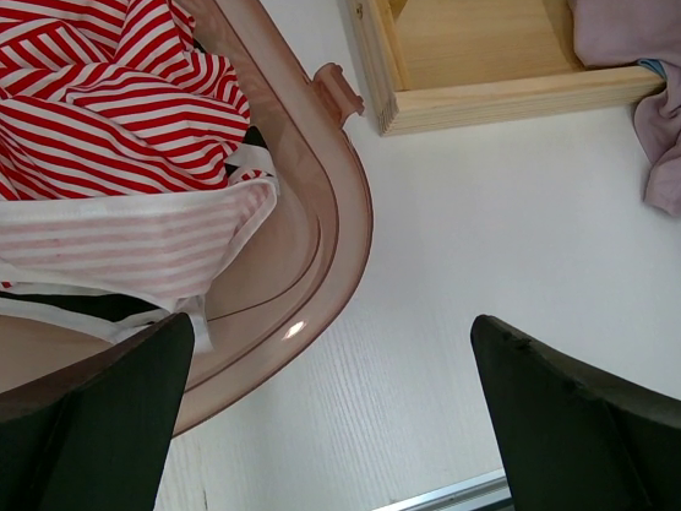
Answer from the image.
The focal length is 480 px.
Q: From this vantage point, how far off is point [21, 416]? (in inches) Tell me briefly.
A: The estimated depth of point [21, 416] from the camera is 2.8 in.
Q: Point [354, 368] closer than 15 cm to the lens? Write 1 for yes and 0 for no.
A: 0
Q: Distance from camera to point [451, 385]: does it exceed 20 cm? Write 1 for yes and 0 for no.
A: 1
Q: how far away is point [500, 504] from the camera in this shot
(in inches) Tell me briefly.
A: Point [500, 504] appears at a camera distance of 15.1 in.
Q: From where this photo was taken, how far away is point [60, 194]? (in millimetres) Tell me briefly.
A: Along the camera's viewing axis, point [60, 194] is 276 mm out.
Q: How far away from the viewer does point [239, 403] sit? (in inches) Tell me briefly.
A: The z-distance from the camera to point [239, 403] is 14.2 in.
